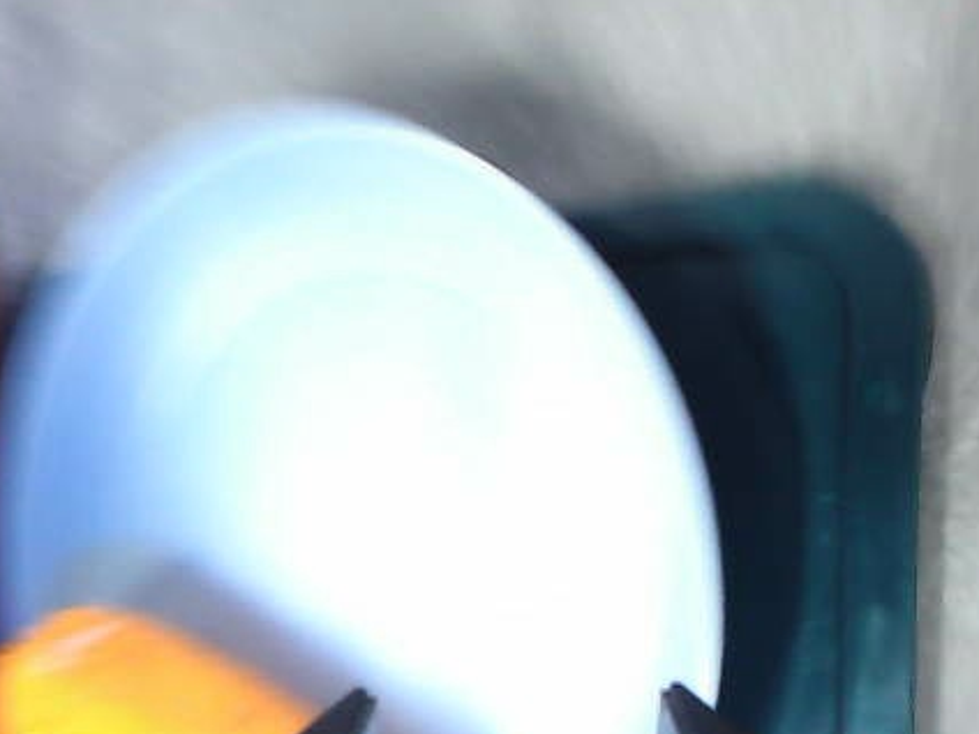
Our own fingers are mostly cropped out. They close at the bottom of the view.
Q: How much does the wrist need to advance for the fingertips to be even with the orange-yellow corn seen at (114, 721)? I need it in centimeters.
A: 9.0
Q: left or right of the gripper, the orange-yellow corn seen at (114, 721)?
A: left
